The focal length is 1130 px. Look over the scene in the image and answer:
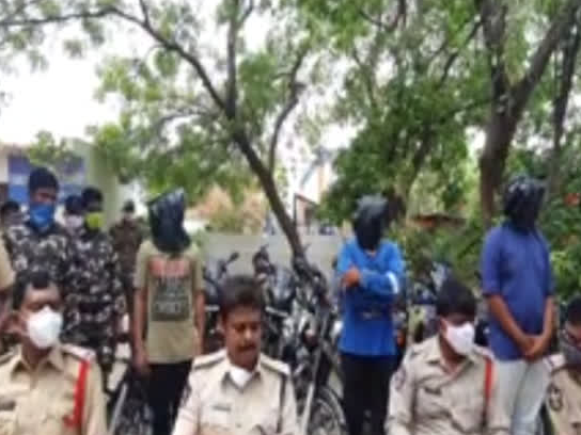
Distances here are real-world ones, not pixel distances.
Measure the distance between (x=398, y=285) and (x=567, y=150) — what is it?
455 centimetres

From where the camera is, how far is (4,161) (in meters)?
23.0

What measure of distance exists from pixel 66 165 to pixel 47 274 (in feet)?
50.8

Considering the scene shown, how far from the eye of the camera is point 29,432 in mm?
3801

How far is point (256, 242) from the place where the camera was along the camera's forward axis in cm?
1687

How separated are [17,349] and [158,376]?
6.44ft

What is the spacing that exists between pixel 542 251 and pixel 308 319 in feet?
5.13

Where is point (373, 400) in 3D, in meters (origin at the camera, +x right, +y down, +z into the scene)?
(0.43, 0.96, 5.90)

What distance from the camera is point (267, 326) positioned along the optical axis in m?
6.74

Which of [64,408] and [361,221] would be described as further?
[361,221]

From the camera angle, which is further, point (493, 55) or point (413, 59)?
point (413, 59)

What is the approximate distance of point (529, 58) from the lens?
9129 millimetres

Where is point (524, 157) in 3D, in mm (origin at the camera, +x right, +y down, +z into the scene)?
(2354, -606, 11313)

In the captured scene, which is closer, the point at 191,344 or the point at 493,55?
the point at 191,344

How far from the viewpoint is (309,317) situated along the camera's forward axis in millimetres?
6460

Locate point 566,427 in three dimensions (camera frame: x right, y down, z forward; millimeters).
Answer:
(972, 739, 3970)

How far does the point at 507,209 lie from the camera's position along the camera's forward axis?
213 inches

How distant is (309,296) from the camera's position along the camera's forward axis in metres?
6.63

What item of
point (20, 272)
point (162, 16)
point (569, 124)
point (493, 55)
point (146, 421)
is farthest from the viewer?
point (162, 16)

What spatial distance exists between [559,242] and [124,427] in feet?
11.8

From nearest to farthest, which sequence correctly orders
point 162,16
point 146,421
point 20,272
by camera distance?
point 20,272, point 146,421, point 162,16

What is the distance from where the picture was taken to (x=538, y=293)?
5360 millimetres

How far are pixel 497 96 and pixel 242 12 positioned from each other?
6.52 metres
